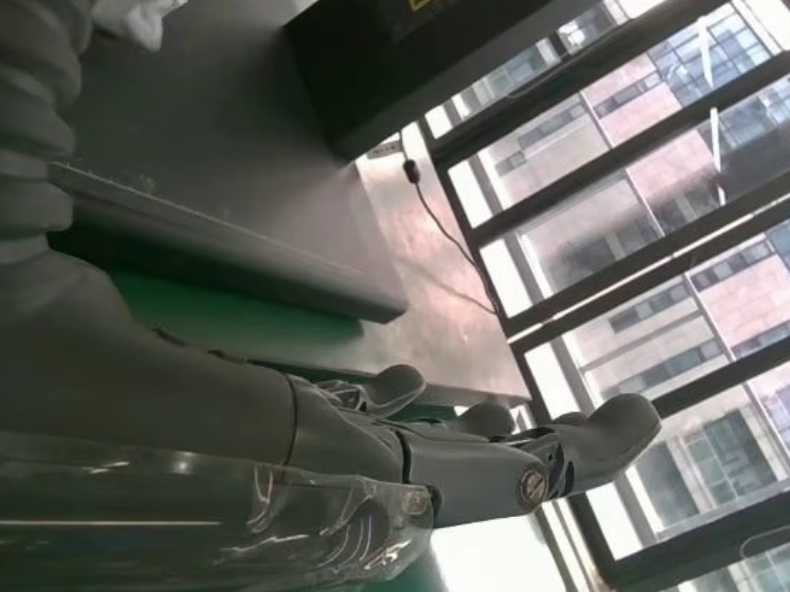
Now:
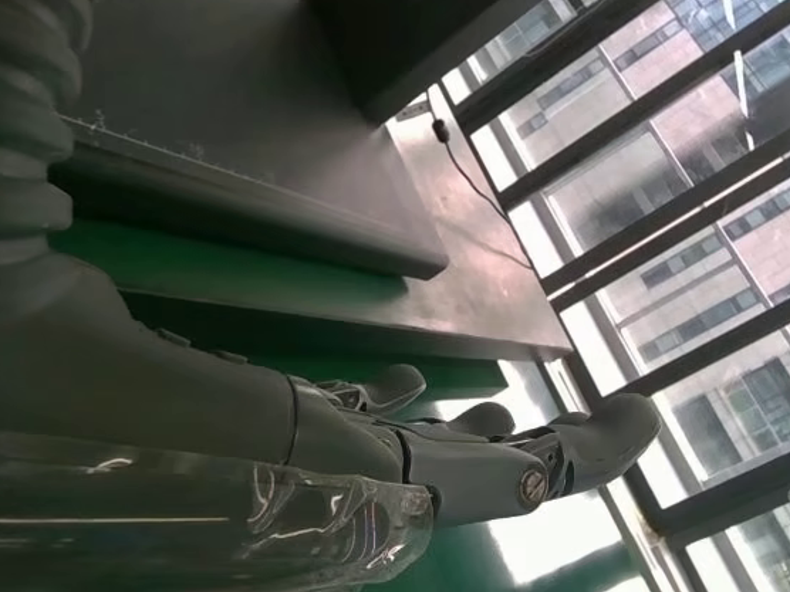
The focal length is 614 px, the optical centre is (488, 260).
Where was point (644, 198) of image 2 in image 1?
[616, 243]
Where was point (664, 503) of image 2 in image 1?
[617, 554]
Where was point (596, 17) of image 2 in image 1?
[579, 65]
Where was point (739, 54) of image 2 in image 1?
[715, 111]
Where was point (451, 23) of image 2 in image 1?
[427, 69]
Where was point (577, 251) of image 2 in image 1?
[546, 293]
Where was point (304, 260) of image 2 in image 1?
[256, 299]
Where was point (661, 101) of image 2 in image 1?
[638, 151]
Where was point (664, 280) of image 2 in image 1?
[631, 325]
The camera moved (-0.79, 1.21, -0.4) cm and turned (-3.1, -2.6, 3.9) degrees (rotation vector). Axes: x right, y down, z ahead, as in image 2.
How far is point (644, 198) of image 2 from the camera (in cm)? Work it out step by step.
Same point in image 1: (616, 243)
Lens distortion: small
Corrected for the turn = (616, 243) rotated by (3.1, 2.6, -3.9) degrees = (643, 200)
Disparity in y = 200 - 198 = 2 px, too small to triangulate
Depth by eye ~ 293.9 cm
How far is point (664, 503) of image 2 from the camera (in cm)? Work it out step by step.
Same point in image 1: (617, 554)
Lens distortion: small
Corrected for the turn = (617, 554) rotated by (3.1, 2.6, -3.9) degrees = (661, 507)
Disparity in y = 507 - 503 = 4 px, too small to triangulate
Depth by eye ~ 266.1 cm
